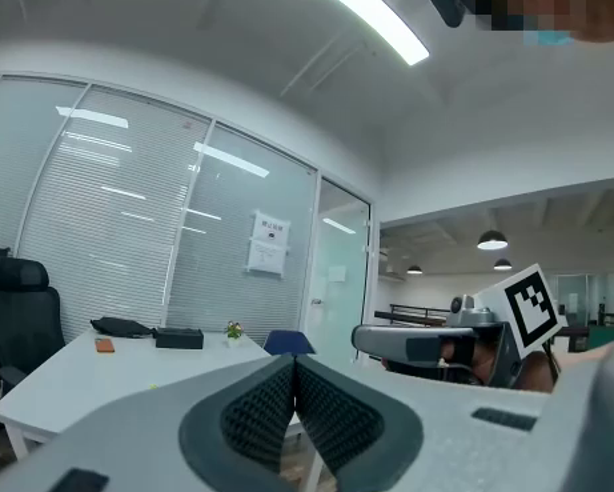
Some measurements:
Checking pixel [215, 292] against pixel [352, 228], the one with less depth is pixel [215, 292].
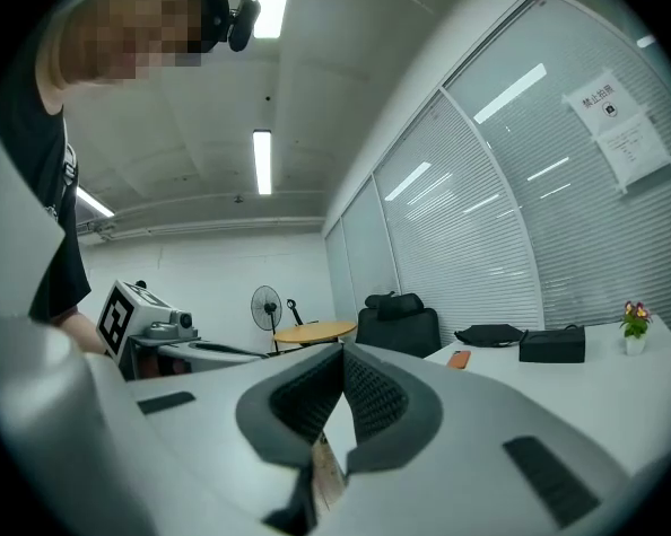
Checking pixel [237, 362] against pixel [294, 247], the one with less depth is pixel [237, 362].
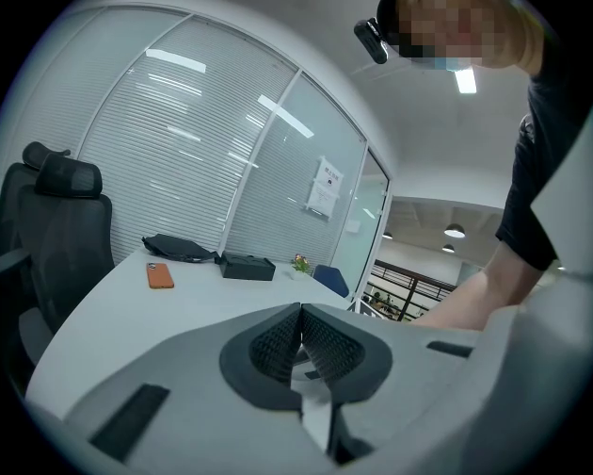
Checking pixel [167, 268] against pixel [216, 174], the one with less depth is pixel [167, 268].
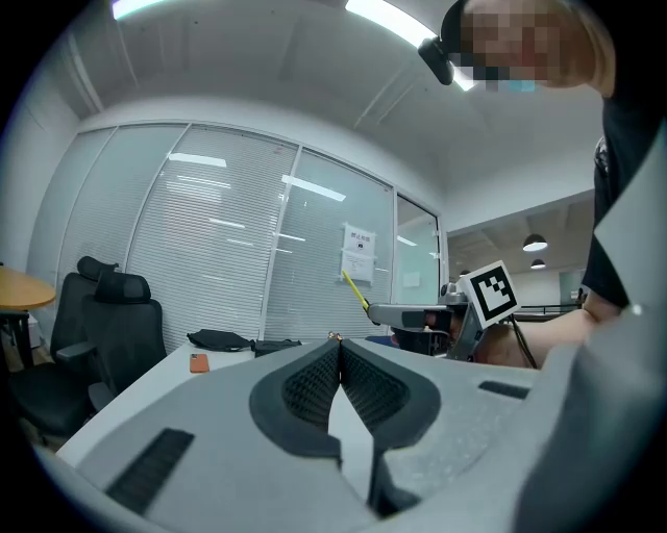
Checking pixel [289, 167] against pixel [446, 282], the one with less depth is pixel [289, 167].
